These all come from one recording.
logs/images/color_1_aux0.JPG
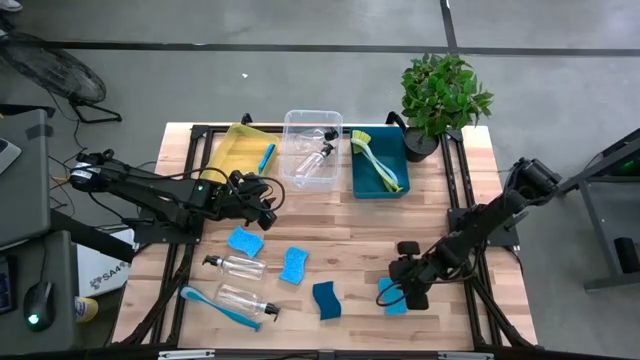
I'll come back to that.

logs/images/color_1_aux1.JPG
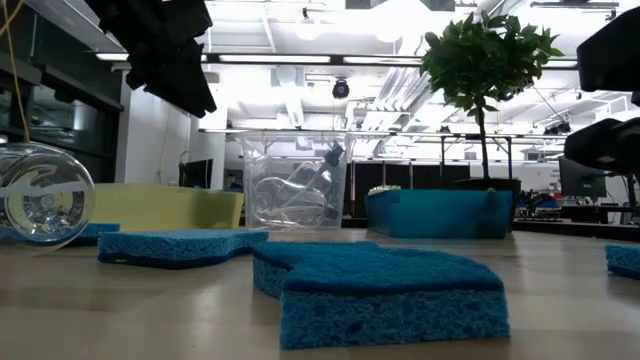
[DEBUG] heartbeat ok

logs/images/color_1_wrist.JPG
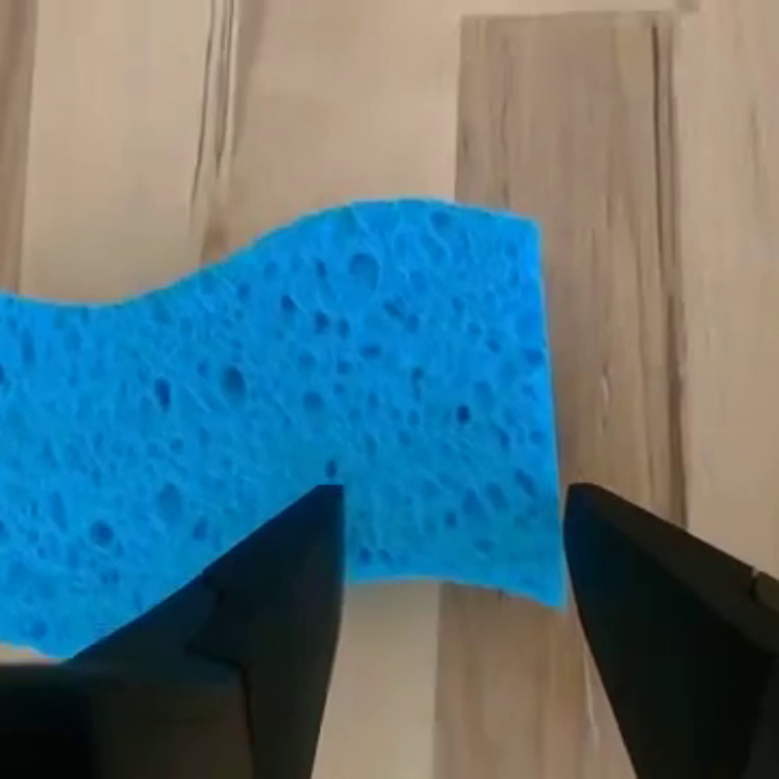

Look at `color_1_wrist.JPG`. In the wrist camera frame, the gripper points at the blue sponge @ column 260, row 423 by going up.
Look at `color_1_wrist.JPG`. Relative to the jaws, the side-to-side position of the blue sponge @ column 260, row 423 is 3.3 cm to the left.
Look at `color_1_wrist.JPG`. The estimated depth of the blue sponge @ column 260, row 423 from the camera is 11.3 cm.
